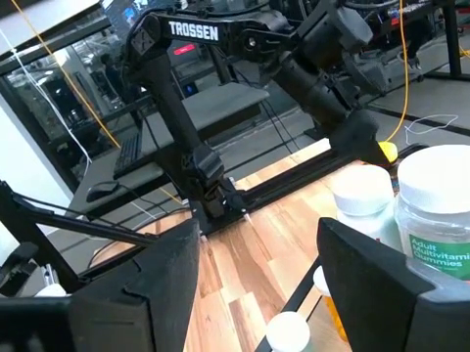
From the camera's view, is the claim 'the white multivitamin bottle at (362,192) is not left of the white cap at (447,174)' mistaken?
Answer:
yes
Copying the photo's arrangement of the white multivitamin bottle at (362,192) and the white cap at (447,174) onto a shelf, which side would the white multivitamin bottle at (362,192) occupy, right or left?
Answer:
left
